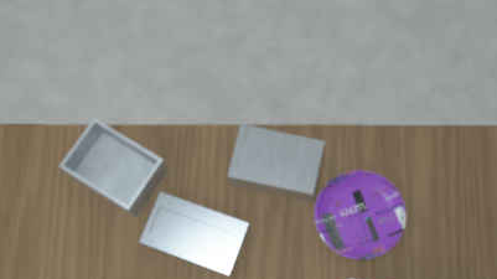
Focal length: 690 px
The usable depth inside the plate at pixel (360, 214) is 0.9 centimeters.
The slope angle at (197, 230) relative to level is 1°.
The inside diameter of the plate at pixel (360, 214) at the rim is 13.1 centimeters.
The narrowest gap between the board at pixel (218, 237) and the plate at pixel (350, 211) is 9.9 centimeters.
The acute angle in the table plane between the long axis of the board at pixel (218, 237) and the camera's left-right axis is 21°.
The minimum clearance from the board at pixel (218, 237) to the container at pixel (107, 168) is 1.3 centimeters.
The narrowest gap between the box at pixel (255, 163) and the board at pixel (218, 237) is 4.9 centimeters.
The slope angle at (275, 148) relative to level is 0°.
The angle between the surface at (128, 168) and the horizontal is 0°.
